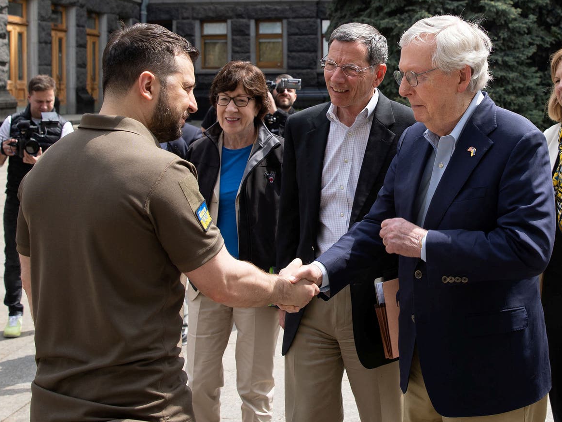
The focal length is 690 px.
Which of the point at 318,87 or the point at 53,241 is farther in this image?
the point at 318,87

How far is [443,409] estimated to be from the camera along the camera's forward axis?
2.55 m

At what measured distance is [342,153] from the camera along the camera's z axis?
345 centimetres

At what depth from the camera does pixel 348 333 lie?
3.29m

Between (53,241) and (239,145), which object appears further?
(239,145)

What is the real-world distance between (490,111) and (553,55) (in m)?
1.70

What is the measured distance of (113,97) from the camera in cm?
226

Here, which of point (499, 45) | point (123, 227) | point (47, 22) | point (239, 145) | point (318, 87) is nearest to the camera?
point (123, 227)

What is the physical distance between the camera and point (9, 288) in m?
5.95

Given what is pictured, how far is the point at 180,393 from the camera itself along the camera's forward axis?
88.8 inches

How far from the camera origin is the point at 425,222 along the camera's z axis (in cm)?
260

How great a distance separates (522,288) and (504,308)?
11 cm

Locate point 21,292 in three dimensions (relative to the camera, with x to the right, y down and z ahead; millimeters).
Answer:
(-2316, 730, 6150)

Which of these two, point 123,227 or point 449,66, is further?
point 449,66

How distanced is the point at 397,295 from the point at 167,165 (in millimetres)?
1310

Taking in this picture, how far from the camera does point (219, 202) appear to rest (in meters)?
4.12

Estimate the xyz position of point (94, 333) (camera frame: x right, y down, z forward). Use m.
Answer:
(-0.57, 0.37, 2.09)

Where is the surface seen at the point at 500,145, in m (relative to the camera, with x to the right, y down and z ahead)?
(0.79, -0.24, 2.47)

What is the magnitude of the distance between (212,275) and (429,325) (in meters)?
0.88

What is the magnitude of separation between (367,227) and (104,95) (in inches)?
52.6

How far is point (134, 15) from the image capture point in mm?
23754

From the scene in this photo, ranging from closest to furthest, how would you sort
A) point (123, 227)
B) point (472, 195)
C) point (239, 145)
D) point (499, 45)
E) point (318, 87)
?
point (123, 227) → point (472, 195) → point (239, 145) → point (499, 45) → point (318, 87)

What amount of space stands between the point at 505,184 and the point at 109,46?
1.43 m
